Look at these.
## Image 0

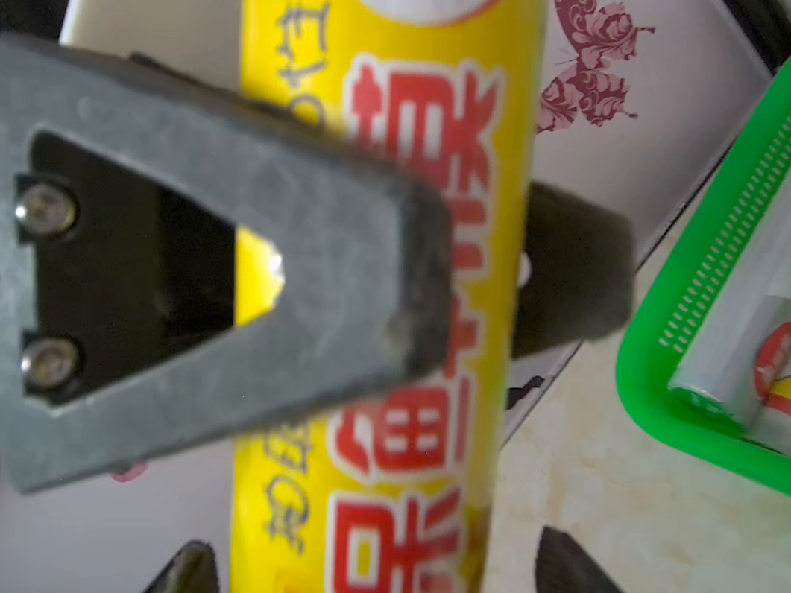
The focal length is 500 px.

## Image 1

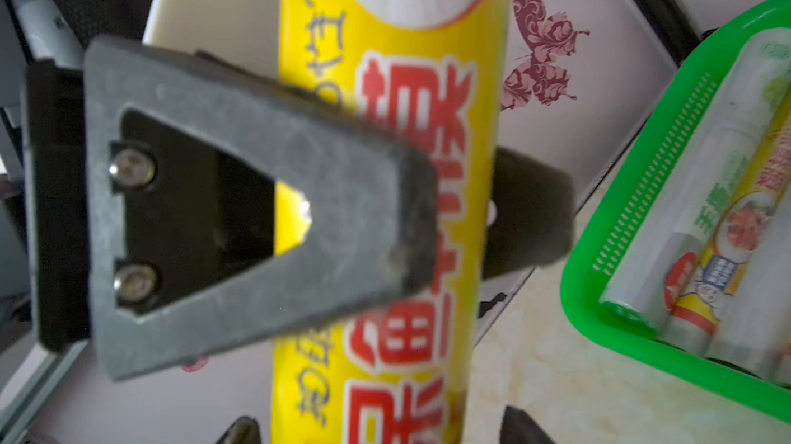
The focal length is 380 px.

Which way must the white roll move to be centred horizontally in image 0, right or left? left
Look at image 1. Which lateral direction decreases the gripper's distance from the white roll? right
